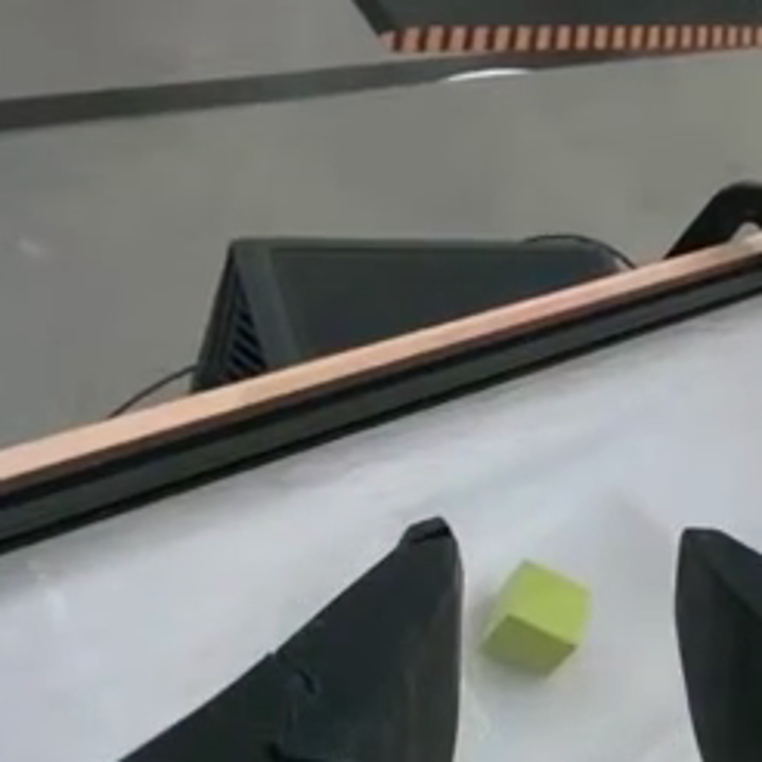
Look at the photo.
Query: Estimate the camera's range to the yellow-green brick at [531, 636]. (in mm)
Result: about 393 mm
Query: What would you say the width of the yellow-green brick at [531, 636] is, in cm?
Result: about 3.5 cm
